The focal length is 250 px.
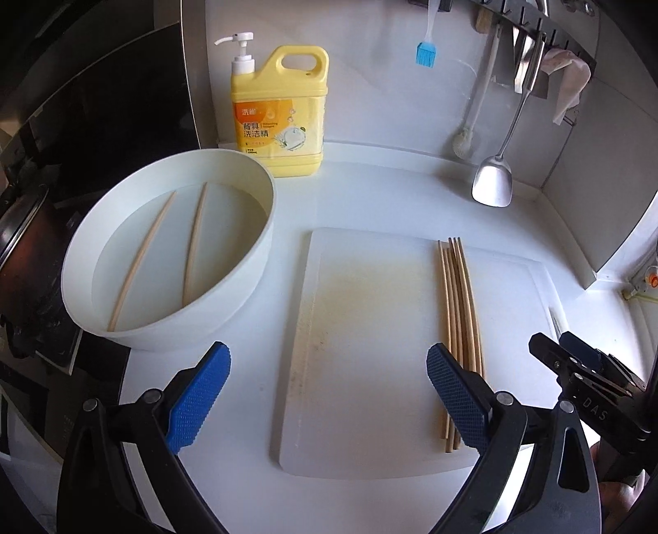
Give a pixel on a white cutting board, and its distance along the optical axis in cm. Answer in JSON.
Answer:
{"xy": [370, 328], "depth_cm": 23.7}

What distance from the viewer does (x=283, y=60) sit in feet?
0.876

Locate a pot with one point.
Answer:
(24, 229)

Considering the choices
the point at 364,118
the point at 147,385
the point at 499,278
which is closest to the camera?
the point at 147,385

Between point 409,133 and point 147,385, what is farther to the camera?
point 409,133

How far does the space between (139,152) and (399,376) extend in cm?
52.4

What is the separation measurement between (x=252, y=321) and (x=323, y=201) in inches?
8.08

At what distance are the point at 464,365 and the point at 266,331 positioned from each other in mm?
201

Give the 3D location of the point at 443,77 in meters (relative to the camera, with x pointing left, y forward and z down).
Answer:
(-0.193, 0.295, -0.334)

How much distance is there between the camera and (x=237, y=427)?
0.183 m

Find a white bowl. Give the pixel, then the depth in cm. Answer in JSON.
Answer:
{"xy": [230, 304], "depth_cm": 21.1}

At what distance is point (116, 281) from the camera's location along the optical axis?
0.750 feet

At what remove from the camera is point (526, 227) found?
1.264 ft

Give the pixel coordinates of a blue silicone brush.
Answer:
[425, 54]

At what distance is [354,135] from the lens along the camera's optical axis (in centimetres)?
40.8

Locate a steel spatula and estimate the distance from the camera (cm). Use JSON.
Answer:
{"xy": [492, 185], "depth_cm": 36.8}

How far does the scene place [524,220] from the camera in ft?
1.312

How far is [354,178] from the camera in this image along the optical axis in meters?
0.405

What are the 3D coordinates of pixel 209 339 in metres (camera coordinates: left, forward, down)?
(0.121, 0.228, 0.065)

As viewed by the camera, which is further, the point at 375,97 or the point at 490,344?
the point at 375,97

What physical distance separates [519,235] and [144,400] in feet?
1.718

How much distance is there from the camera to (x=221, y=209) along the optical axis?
306 mm
